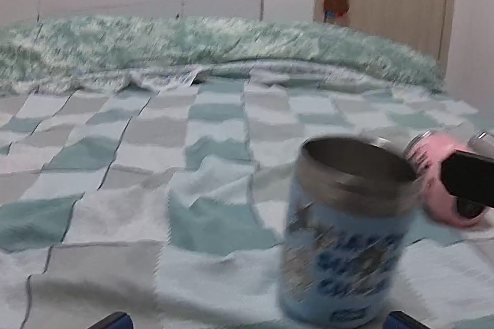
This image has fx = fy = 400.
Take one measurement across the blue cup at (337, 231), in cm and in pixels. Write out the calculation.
Physical size: about 7.4 cm
Endpoints: (285, 223), (405, 243)
Size in pixels = sqrt((405 - 285)^2 + (243 - 223)^2) = 122 px
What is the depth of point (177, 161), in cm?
50.2
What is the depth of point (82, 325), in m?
0.237
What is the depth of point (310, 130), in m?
0.646
